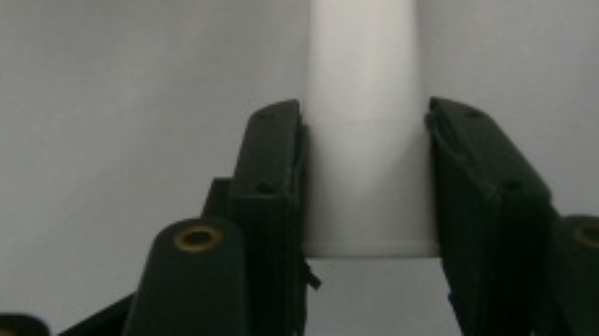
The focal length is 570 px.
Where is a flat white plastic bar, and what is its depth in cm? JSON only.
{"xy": [363, 37], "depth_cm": 8.5}
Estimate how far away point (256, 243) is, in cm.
7.1
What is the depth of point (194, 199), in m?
0.151
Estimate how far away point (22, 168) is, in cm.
15.2
